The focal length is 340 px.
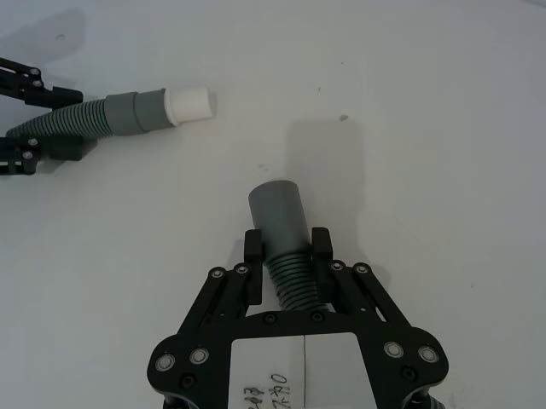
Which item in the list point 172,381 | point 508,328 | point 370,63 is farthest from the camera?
point 370,63

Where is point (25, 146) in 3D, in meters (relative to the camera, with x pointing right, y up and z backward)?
(-0.137, 0.032, -0.182)

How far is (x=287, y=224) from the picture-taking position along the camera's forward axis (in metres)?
0.165

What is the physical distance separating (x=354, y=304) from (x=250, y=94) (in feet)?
0.443

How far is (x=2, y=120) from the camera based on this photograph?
0.223 metres

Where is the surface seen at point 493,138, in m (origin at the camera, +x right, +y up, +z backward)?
(0.112, 0.034, -0.169)

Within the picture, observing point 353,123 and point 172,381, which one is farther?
point 353,123

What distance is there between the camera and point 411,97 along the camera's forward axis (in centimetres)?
18.4

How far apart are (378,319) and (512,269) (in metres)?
0.074

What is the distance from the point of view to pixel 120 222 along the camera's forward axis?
0.601 feet

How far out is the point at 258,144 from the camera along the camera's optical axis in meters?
0.188

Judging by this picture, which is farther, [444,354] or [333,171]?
[333,171]

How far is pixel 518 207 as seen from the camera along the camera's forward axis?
0.156 metres

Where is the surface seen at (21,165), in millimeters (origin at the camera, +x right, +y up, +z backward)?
(-137, 21, -180)

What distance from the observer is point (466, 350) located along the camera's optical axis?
139 mm

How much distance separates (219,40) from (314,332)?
7.60 inches

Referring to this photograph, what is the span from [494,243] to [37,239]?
237mm

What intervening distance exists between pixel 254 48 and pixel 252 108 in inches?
1.82

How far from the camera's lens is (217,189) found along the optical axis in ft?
0.596

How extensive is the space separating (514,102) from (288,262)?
0.146 meters

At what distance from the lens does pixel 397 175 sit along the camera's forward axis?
17.0 centimetres

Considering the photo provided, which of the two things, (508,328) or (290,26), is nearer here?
(508,328)

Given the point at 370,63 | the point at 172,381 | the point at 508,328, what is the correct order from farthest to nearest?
the point at 370,63
the point at 508,328
the point at 172,381
